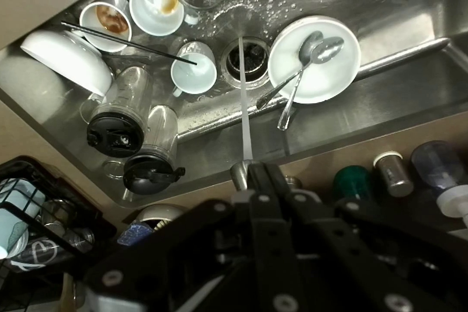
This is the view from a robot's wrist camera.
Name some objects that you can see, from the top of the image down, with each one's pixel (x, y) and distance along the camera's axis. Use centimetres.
white mug: [148, 15], 53.0 cm
white mug: [111, 17], 54.1 cm
white bowl: [151, 23], 53.8 cm
metal spoon: [316, 37], 57.1 cm
metal spoon: [326, 50], 57.6 cm
white bowl: [66, 53], 55.6 cm
white mug: [189, 78], 61.0 cm
white bowl: [320, 82], 62.0 cm
green bottle: [354, 181], 56.0 cm

